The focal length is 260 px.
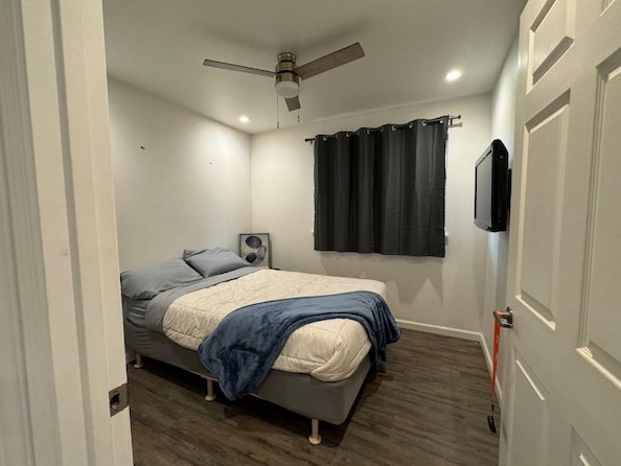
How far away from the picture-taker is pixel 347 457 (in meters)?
1.53

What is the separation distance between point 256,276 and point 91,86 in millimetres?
2619

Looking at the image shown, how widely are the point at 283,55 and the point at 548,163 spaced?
6.25 ft

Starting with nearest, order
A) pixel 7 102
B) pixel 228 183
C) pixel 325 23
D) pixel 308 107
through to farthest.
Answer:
pixel 7 102 → pixel 325 23 → pixel 308 107 → pixel 228 183

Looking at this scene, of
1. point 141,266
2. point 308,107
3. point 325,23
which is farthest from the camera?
point 308,107

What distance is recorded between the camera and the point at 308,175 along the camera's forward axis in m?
3.75

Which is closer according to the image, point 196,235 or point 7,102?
point 7,102

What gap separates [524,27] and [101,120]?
1481 millimetres

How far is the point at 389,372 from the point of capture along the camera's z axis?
7.76 feet

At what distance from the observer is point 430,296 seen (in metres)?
3.15

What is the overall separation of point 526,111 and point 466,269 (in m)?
2.32

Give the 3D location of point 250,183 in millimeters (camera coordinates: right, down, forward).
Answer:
(-965, -796, 4171)

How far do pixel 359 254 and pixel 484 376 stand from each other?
1770 millimetres

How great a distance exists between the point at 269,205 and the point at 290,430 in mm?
2984

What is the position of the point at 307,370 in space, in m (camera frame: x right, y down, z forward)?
(-0.02, 0.84, 1.60)

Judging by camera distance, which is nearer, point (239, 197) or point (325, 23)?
point (325, 23)

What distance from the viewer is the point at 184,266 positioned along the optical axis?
9.13 feet

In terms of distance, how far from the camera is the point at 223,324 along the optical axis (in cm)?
184

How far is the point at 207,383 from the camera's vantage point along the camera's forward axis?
2096 millimetres

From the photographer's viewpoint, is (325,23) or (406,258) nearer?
(325,23)

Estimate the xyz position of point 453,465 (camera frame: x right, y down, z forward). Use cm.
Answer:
(80, 131, 149)

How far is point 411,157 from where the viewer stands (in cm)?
306

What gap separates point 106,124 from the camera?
540mm
